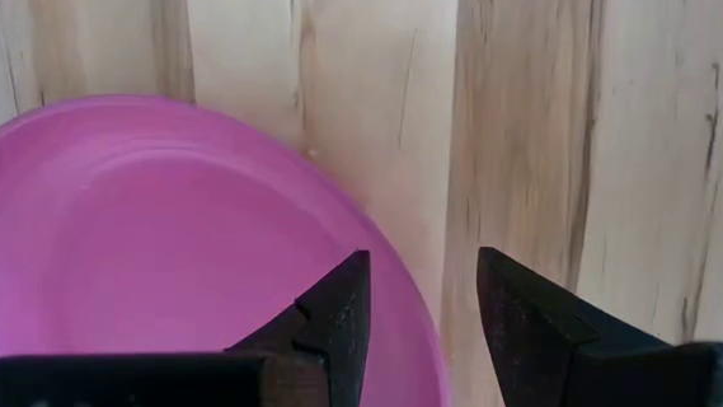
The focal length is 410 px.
[request] The pink plate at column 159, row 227 is to the right of the end effector, true? Answer yes or no.
[reply] No.
[request] In this picture, how far from the camera is the pink plate in inches?
[reply] 6.0
